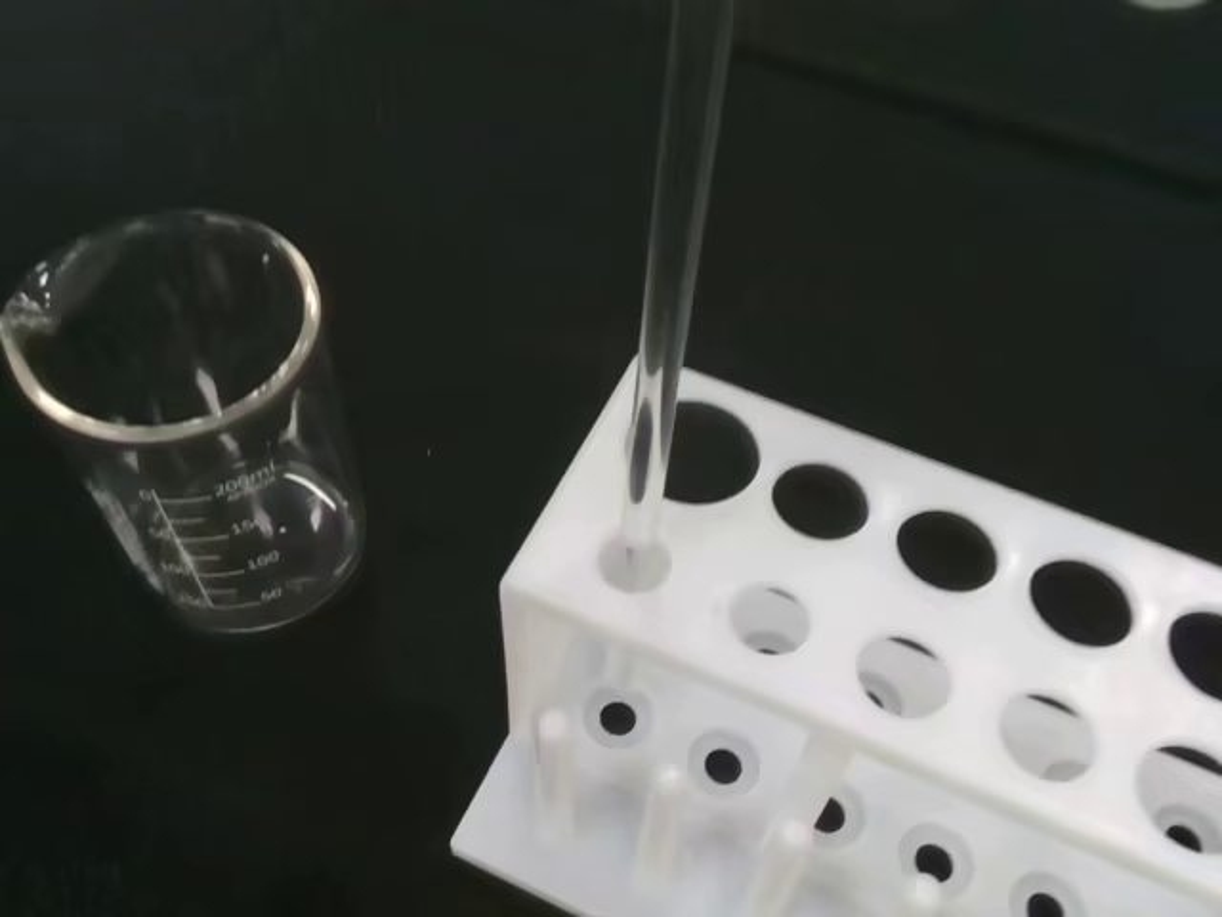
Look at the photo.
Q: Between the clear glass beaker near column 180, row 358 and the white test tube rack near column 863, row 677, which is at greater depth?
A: the clear glass beaker
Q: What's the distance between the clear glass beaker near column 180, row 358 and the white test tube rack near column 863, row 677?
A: approx. 19.3 cm
